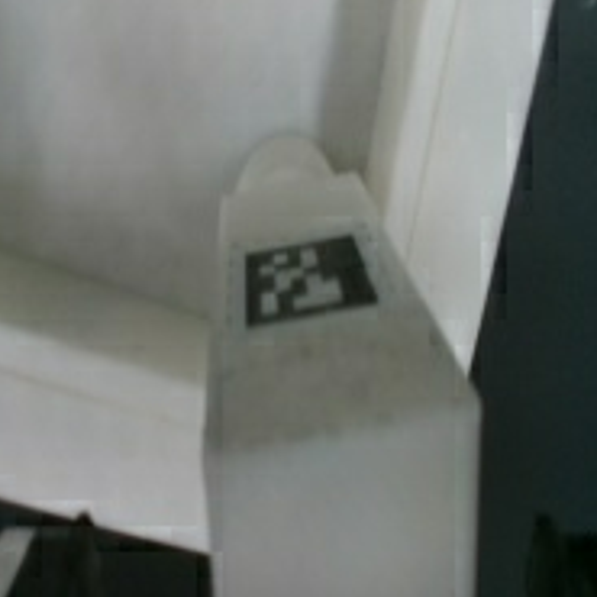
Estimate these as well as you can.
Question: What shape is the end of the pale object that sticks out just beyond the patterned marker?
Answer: It is rounded, like a dome.

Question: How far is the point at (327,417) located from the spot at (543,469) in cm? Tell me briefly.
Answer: I get 13.9 cm.

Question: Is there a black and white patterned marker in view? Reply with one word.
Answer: Yes

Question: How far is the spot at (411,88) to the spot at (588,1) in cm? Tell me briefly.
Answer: About 6.4 cm apart.

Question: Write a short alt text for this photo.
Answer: A blurry close-up of a pale block-like object with a black and white square marker on it, set against white surfaces.

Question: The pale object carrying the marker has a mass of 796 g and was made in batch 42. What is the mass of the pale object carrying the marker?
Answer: 796 g

